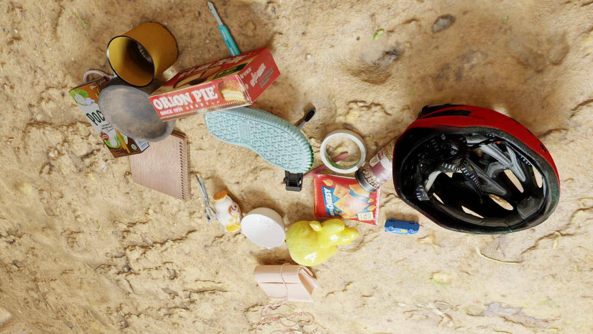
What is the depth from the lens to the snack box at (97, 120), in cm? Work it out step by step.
Opposite edges: (88, 81), (133, 154)
Actual size across the view: about 20.2 cm
Size in the image = sqrt((133 - 88)^2 + (154 - 81)^2) = 86 px
Focal length: about 430 px
Distance from the camera = focal length * actual size / size in the image = 430 * 20.2 / 86 = 101.0 cm
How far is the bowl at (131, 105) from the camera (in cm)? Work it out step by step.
Opposite edges: (106, 120), (175, 120)
Actual size across the view: about 14.9 cm
Size in the image = 175 - 106 = 69 px
Distance from the camera = focal length * actual size / size in the image = 430 * 14.9 / 69 = 92.9 cm
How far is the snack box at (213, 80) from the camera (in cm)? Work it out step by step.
Opposite edges: (152, 105), (278, 69)
Actual size across the view: about 24.5 cm
Size in the image = sqrt((278 - 152)^2 + (105 - 69)^2) = 131 px
Distance from the camera = focal length * actual size / size in the image = 430 * 24.5 / 131 = 80.4 cm
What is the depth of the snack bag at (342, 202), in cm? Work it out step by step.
Opposite edges: (313, 194), (379, 203)
Actual size across the view: about 14.5 cm
Size in the image = sqrt((379 - 313)^2 + (203 - 194)^2) = 67 px
Distance from the camera = focal length * actual size / size in the image = 430 * 14.5 / 67 = 93.1 cm
